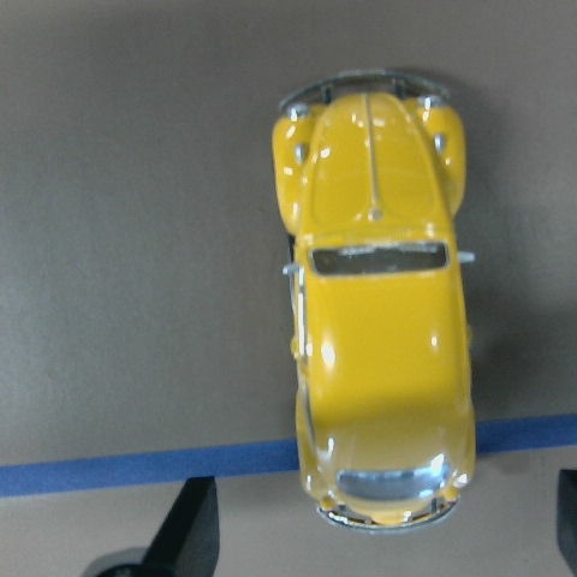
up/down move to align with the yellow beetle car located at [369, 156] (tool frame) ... Up by 3.6in.
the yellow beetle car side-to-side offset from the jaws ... Left by 0.2in.
